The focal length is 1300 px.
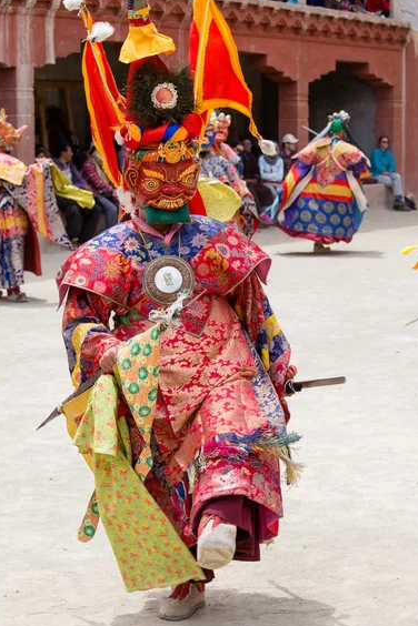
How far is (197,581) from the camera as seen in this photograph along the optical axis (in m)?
3.71

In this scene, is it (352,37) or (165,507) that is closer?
(165,507)

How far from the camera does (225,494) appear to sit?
342cm

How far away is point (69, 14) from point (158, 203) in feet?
35.7

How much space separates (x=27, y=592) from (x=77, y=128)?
14363mm

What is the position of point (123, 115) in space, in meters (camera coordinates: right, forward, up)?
(-0.28, 4.26, 0.65)

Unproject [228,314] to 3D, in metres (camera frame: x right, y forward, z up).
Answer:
(0.06, 3.88, 0.00)

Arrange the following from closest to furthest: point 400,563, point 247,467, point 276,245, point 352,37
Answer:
point 247,467, point 400,563, point 276,245, point 352,37

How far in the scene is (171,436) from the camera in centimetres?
371

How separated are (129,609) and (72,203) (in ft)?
34.3

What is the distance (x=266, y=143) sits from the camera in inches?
178

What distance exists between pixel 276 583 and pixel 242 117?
17427 mm

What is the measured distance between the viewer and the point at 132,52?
3.92 meters

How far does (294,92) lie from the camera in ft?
61.6

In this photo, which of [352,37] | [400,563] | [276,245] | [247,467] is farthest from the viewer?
[352,37]

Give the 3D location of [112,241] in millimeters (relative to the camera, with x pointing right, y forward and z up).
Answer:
(-284, 3841, 212)

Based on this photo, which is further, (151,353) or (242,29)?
(242,29)

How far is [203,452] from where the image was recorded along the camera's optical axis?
11.6 feet

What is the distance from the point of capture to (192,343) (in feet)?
12.3

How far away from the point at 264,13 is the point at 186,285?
565 inches

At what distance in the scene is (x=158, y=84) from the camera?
12.6ft

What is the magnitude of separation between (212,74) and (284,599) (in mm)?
1699

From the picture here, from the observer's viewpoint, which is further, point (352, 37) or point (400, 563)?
point (352, 37)
